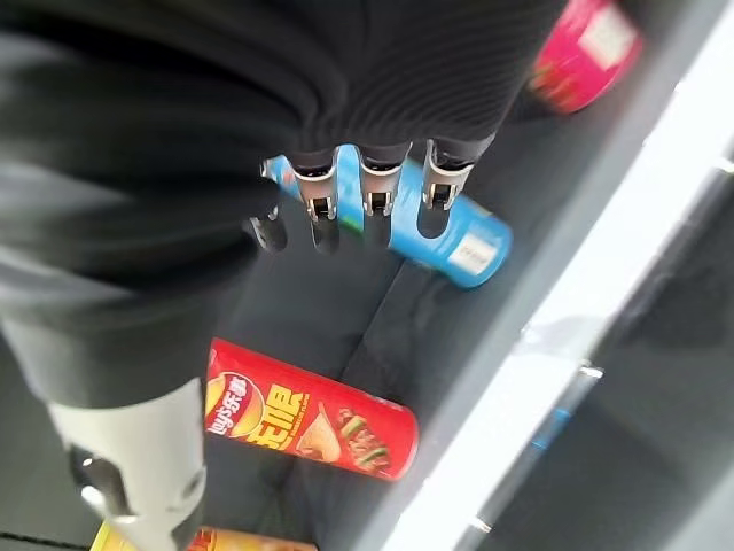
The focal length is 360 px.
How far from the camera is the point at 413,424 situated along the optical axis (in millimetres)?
291

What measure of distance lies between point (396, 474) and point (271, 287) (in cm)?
24.7

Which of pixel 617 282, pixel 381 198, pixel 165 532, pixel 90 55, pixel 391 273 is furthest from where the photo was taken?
pixel 391 273

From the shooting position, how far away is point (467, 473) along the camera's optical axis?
0.24 metres

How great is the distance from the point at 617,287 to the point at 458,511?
6.58 inches

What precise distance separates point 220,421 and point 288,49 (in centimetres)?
21.6

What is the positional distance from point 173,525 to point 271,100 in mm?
85

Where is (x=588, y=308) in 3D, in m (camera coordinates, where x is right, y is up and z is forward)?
(0.138, -0.009, 0.209)

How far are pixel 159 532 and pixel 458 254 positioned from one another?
24.9cm

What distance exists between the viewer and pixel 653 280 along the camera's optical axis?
192 millimetres

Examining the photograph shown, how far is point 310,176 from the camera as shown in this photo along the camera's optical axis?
13.7 cm

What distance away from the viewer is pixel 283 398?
23.7cm

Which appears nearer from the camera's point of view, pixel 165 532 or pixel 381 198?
pixel 165 532

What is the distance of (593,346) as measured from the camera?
0.20 m

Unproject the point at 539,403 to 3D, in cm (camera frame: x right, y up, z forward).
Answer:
(11.3, -6.6, 21.5)

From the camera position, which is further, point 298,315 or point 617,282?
point 298,315

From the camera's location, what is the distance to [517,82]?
0.08 meters

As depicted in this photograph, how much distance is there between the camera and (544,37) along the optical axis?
65 mm

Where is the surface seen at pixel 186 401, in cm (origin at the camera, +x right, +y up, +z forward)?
(-2.8, -1.9, 6.3)

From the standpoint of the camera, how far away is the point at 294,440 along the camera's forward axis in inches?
9.56

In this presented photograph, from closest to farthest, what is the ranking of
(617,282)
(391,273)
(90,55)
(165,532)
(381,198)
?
(90,55) < (165,532) < (381,198) < (617,282) < (391,273)

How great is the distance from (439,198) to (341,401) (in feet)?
0.54
